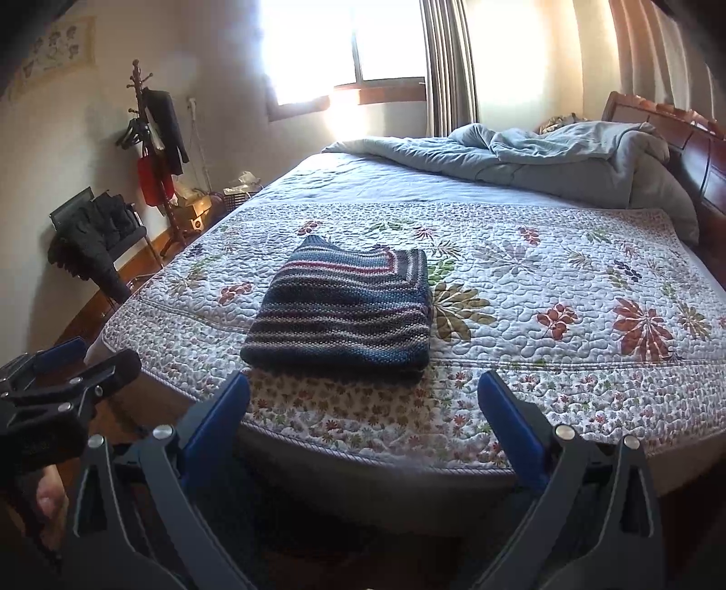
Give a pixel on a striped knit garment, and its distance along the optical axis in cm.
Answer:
[347,307], 39.2 cm

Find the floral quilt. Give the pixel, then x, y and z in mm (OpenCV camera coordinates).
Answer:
[567,291], at (388, -13, 431)

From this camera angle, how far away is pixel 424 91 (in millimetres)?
1674

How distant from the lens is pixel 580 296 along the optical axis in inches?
16.18

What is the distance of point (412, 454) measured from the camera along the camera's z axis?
0.918 ft

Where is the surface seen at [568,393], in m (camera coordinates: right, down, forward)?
(0.276, 0.129, 0.288)

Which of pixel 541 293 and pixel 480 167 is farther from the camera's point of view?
pixel 480 167

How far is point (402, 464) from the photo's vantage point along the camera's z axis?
274 millimetres

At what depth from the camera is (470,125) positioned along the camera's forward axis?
1.163 m

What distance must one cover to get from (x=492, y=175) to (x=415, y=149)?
436 mm

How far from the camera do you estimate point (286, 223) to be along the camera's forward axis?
81.7 centimetres

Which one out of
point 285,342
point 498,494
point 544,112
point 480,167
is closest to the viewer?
point 498,494

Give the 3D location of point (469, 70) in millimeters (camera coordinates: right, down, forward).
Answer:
(726, -1589, 1355)

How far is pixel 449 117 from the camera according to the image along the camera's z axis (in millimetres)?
1644

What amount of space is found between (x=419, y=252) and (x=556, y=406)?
0.344 metres

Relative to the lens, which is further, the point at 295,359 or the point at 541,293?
the point at 541,293

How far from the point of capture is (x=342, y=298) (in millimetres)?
399

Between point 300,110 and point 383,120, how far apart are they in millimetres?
735

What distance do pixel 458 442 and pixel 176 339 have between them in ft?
1.665
